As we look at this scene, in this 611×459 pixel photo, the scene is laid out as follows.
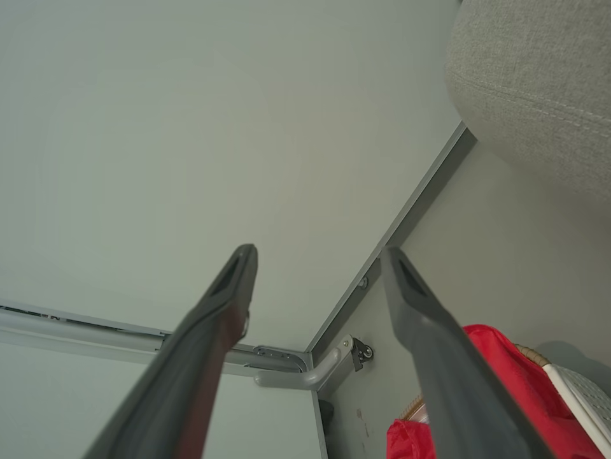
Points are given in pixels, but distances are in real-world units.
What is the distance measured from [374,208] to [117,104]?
545 millimetres

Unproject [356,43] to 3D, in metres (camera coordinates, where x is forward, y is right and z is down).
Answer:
(0.533, 0.089, -0.322)

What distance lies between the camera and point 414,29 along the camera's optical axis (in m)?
0.531

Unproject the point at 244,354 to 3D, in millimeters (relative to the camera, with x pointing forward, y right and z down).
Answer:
(904, -178, 362)

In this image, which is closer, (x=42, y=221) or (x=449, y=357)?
(x=449, y=357)

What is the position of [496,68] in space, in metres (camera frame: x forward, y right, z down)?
(0.243, 0.153, -0.129)

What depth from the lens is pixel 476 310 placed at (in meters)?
0.563

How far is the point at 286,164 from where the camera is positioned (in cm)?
63.4

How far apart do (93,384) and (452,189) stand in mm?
887

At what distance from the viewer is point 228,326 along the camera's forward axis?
0.084 metres

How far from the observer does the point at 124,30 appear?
0.475m

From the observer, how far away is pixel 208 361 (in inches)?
2.86

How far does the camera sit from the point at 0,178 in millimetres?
556

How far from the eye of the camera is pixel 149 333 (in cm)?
82.1

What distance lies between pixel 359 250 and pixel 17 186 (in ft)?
2.364

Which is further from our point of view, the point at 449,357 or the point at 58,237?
the point at 58,237

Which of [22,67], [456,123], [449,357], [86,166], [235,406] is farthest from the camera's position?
[235,406]

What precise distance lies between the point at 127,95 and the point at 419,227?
2.208 ft

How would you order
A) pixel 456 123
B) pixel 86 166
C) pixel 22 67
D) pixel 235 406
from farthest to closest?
pixel 235 406 > pixel 456 123 > pixel 86 166 > pixel 22 67

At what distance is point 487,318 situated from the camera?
53.8 cm

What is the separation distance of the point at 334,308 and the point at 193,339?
841 mm

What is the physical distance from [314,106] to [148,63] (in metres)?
0.288

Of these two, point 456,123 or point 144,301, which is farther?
point 144,301
